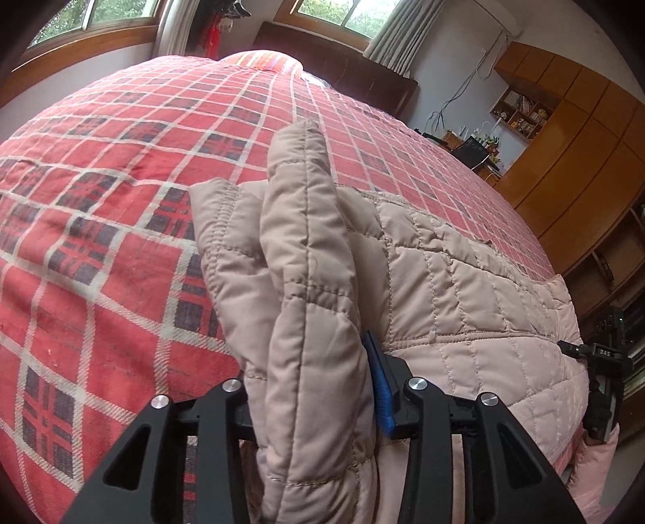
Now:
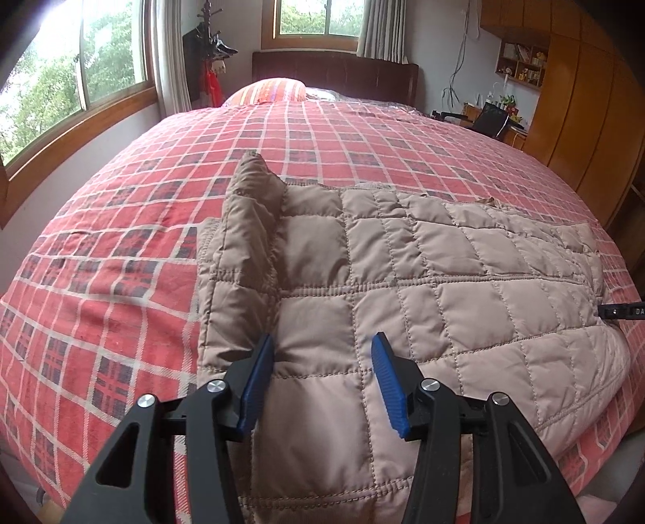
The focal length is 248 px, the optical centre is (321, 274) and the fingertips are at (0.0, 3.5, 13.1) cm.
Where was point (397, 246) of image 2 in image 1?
[439, 294]
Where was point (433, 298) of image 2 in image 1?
[471, 356]
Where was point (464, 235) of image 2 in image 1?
[490, 283]
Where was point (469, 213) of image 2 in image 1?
[490, 257]
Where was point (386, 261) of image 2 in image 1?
[428, 313]
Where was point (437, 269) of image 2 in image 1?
[471, 325]
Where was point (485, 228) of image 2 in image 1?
[501, 276]
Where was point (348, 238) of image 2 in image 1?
[390, 275]
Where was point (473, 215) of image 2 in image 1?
[493, 260]
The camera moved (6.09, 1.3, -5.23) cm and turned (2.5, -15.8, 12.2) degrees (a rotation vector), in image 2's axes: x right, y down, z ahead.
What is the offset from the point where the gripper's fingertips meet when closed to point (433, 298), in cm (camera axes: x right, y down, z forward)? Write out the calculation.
In image 1: (471, 356)
Lens distortion: too large to triangulate
Estimated depth ≈ 13.8 cm
Right of the camera ≈ 6.7 cm
Down from the camera ≈ 1.4 cm
From the fingertips = (right, down, depth) - fingertips = (6.7, 1.4, 13.8) - (0.0, 3.5, 13.1) = (6.7, -2.1, 0.7) cm
Between the fingers? no
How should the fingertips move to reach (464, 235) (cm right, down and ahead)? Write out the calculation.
In image 1: (490, 283)
Lens distortion: too large to triangulate
Estimated depth ≈ 17.7 cm
Right of the camera ≈ 11.7 cm
Down from the camera ≈ -3.2 cm
From the fingertips = (right, down, depth) - fingertips = (11.7, -3.2, 17.7) - (0.0, 3.5, 13.1) = (11.7, -6.7, 4.6) cm
Between the fingers? no
